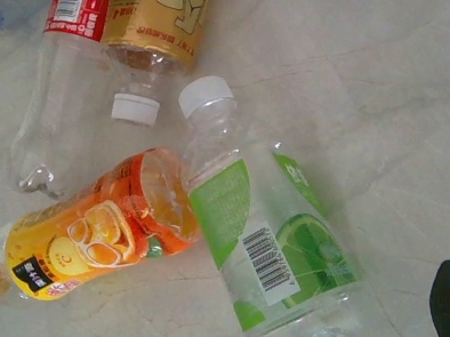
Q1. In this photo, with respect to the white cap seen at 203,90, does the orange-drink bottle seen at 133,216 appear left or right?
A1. Left.

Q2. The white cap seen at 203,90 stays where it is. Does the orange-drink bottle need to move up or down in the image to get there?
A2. Up.

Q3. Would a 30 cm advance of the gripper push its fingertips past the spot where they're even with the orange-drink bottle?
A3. Yes.

